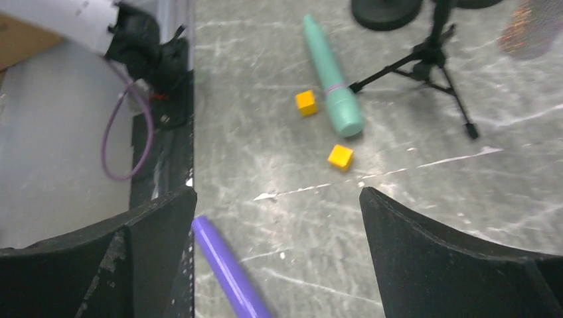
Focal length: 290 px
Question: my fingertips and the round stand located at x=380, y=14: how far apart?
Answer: approx. 423 mm

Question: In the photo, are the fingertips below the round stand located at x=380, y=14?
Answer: yes

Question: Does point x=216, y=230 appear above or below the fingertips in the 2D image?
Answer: below

